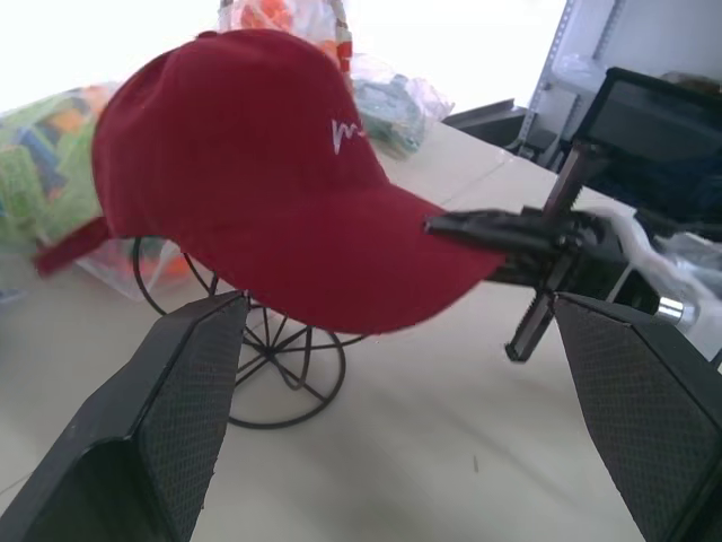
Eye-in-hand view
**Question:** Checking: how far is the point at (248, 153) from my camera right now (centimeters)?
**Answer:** approximately 21.8 cm

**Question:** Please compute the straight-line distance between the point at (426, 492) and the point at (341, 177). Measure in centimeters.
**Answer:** approximately 21.9 cm

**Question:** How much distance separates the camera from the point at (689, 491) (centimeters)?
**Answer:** approximately 6.0 cm

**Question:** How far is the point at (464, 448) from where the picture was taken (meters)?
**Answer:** approximately 0.333 m

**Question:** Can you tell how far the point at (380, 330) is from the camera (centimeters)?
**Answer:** approximately 18.9 cm

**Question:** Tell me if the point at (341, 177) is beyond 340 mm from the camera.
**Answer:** no

